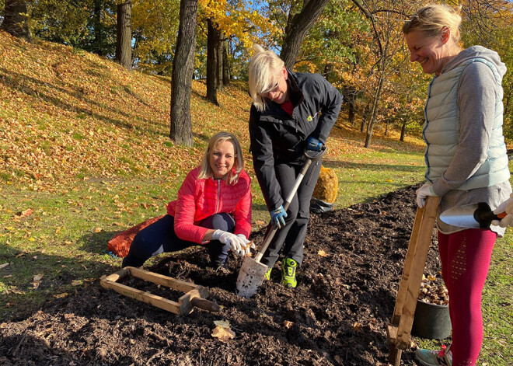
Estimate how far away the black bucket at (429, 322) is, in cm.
274.7
